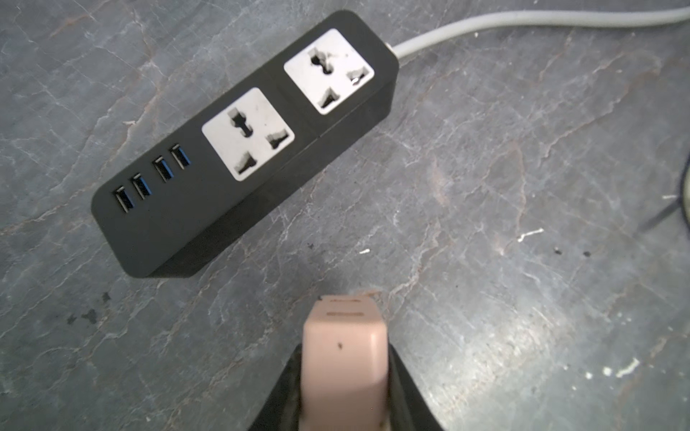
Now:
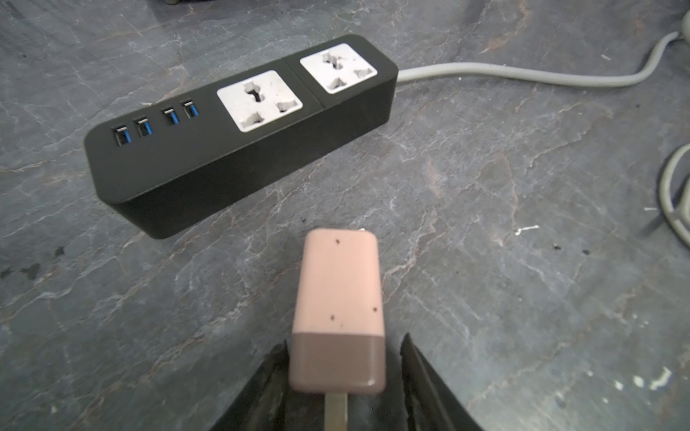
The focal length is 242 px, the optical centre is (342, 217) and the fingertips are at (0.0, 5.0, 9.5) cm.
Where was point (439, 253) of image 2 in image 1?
[440, 268]
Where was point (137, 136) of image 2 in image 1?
[138, 198]
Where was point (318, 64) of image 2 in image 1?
[306, 68]
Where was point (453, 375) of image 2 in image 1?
[447, 376]
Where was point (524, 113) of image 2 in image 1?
[549, 80]
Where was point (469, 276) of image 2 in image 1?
[468, 288]
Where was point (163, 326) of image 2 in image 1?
[209, 354]
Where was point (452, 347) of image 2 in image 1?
[448, 353]
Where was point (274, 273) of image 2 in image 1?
[291, 301]
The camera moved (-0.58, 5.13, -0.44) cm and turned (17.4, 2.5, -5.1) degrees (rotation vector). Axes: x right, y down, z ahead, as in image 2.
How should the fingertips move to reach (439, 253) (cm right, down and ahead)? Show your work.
In image 1: (440, 268)
Lens distortion: small
Corrected for the turn = (440, 268) rotated by (-17.4, -2.5, 5.1) degrees = (430, 361)
Disparity in y = 361 - 253 = 108 px
Pixels from centre = 361 - 217 = 144 px
Depth = (focal length * move down - pixels from centre * move ahead) / disparity = (242 * 5.13 - 144 * (-0.44)) / 108 = (1241.46 - (-63.36)) / 108 = 1304.82 / 108 = 12.1 cm
Right of the camera = (x - centre x) * depth / focal length = (439 - 342) * 12.1 / 242 = 4.9 cm
Down from the camera = (y - centre y) * depth / focal length = (253 - 217) * 12.1 / 242 = 1.8 cm
From the fingertips = (right, down, depth) - fingertips = (4.9, 1.8, 12.1) - (0.0, 5.0, 9.5) = (4.9, -3.2, 2.6) cm
Would closing now pinch that exact spot? no
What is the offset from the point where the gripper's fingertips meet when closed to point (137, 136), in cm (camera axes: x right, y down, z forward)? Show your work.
In image 1: (138, 198)
Lens distortion: small
Corrected for the turn = (138, 198) rotated by (-17.4, -2.5, 5.1) degrees = (116, 253)
Disparity in y = 253 - 136 = 117 px
Pixels from centre = 253 - 217 = 36 px
Depth = (focal length * move down - pixels from centre * move ahead) / disparity = (242 * 5.13 - 36 * (-0.44)) / 117 = (1241.46 - (-15.84)) / 117 = 1257.3 / 117 = 10.7 cm
Right of the camera ~ -9.1 cm
Down from the camera ~ -3.4 cm
From the fingertips = (right, down, depth) - fingertips = (-9.1, -3.4, 10.7) - (0.0, 5.0, 9.5) = (-9.1, -8.4, 1.2) cm
Would closing now pinch that exact spot? no
